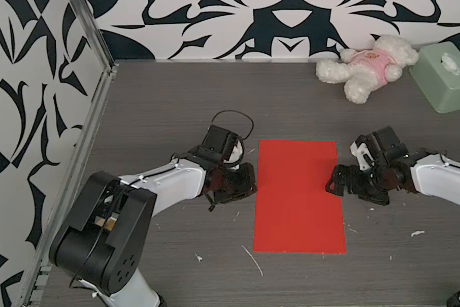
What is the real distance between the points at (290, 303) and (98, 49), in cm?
89.5
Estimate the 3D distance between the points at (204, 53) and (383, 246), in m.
0.767
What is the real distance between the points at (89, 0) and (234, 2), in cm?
41.0
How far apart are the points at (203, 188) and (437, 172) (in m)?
0.396
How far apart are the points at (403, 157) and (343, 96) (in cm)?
35.7
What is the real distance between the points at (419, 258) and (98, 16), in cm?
107.4
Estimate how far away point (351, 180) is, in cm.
82.6
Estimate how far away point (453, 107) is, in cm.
110.1
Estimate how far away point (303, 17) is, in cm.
114.4
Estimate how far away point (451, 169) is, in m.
0.610
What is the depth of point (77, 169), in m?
1.023
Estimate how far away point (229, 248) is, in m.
0.862
